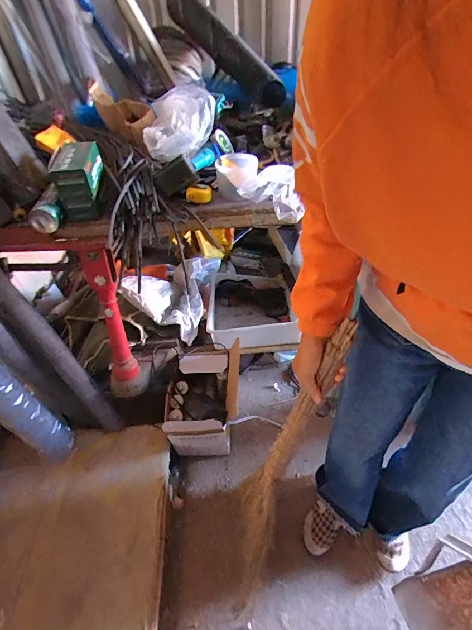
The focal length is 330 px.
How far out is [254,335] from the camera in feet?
4.097

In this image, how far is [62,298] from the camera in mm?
1506

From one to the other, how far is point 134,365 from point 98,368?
184 millimetres

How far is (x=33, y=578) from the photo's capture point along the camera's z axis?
84.5 cm

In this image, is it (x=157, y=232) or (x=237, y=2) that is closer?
(x=157, y=232)

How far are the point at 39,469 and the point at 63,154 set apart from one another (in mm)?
920

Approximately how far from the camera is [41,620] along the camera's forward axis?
78.9 centimetres

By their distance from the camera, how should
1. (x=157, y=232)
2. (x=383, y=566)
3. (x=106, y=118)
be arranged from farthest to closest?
1. (x=106, y=118)
2. (x=383, y=566)
3. (x=157, y=232)

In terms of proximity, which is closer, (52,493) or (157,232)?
(157,232)

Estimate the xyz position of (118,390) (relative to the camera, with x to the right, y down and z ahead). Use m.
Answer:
(-0.377, 0.240, 1.049)

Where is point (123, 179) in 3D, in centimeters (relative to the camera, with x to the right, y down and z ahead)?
(-29.4, -35.2, 85.4)

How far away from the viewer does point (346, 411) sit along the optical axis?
27.13 inches

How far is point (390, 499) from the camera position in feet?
2.816

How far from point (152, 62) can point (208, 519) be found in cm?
156.8

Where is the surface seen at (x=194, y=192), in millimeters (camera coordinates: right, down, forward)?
(-111, -326, 877)

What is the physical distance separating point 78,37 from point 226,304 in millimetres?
1054

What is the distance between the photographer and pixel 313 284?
485mm

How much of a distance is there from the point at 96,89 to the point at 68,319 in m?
0.825

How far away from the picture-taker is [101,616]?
80.4 cm

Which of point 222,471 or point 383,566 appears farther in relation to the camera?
point 222,471

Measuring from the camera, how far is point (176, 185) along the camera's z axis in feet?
2.849

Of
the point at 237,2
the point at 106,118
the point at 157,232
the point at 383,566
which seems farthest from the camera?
the point at 237,2

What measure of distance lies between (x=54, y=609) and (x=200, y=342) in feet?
2.941
